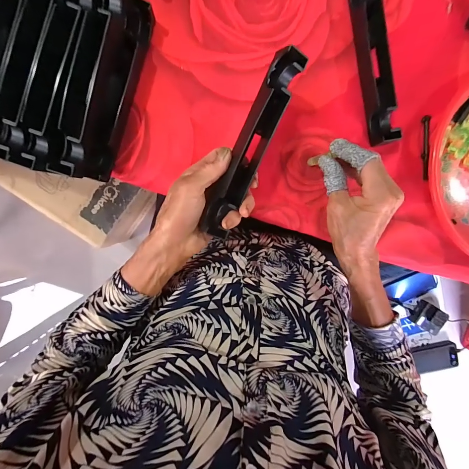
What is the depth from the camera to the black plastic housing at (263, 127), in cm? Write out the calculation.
Edges: (298, 49), (206, 232)
Actual span across the view ≈ 21.0 cm
Span in pixels = √((298 - 206)² + (232 - 49)²) = 205 px
Focal length ≈ 280 px
Depth = focal length · actual span / span in pixels = 280 · 21.0 / 205 = 28.7 cm
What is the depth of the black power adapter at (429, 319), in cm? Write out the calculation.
Edges: (405, 304), (441, 328)
Actual span across the view ≈ 12.5 cm
Span in pixels = √((441 - 405)² + (328 - 304)²) = 43 px
Depth = focal length · actual span / span in pixels = 280 · 12.5 / 43 = 81.4 cm
